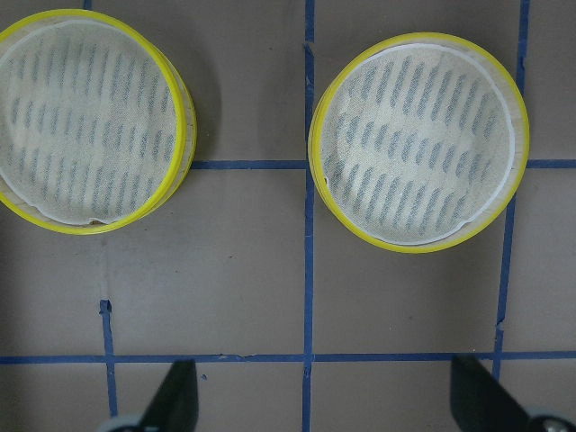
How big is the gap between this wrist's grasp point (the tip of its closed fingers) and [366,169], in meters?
0.330

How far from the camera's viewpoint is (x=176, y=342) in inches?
20.31

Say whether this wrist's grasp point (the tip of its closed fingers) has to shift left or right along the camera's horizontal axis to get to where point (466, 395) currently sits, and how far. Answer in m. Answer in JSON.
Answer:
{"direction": "right", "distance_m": 0.044}

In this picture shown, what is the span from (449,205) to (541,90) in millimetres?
171

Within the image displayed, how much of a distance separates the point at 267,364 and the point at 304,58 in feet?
1.206

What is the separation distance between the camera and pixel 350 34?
46.5cm

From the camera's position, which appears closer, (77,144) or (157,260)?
(77,144)

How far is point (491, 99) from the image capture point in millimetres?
448

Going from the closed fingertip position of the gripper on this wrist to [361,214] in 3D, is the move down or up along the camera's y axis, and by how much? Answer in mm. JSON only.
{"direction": "up", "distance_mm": 59}

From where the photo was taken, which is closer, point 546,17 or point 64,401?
point 546,17

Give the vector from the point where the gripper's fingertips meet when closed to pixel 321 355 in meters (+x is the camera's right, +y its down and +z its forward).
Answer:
(0.028, 0.115, 0.360)

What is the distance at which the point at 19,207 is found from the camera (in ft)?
1.409

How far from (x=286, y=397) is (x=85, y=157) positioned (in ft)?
1.222

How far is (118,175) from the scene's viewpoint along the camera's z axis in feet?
1.494

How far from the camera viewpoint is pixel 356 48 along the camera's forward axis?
1.532 ft

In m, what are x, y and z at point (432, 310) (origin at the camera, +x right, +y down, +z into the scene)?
(0.175, 0.115, 0.514)

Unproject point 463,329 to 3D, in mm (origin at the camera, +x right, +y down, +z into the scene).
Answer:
(214, 141, 518)

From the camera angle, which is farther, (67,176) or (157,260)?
(157,260)

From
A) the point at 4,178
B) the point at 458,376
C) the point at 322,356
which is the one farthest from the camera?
the point at 322,356

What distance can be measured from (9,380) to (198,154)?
37.3cm

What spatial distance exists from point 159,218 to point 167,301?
102 millimetres

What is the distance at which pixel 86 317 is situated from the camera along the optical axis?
1.672ft

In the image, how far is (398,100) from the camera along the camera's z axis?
45.1 centimetres

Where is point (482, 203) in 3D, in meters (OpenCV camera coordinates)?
(0.212, -0.013, 0.461)

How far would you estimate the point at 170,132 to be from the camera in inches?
17.61

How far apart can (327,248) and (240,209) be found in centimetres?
11.3

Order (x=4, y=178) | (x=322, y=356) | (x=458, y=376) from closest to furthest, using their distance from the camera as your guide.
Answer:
(x=458, y=376), (x=4, y=178), (x=322, y=356)
